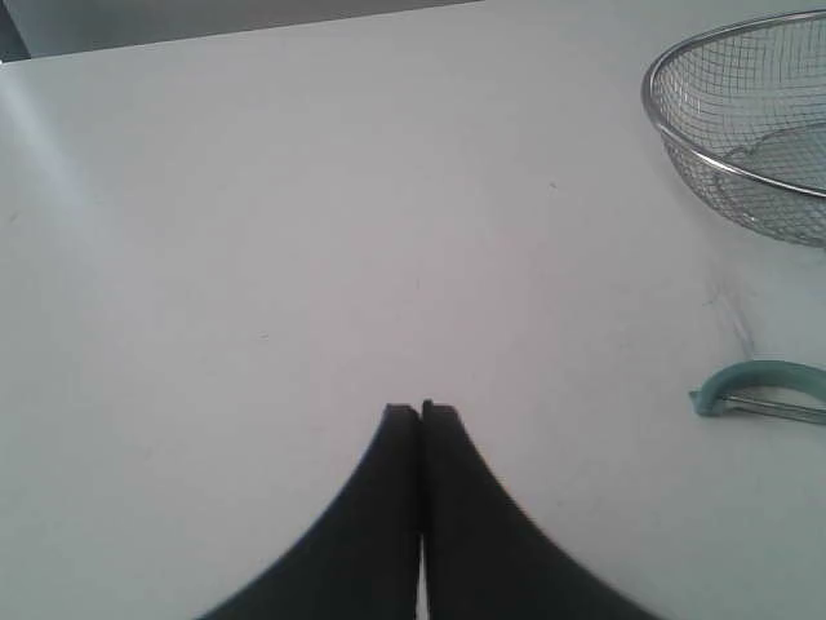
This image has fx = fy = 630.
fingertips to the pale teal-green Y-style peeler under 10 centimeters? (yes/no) No.
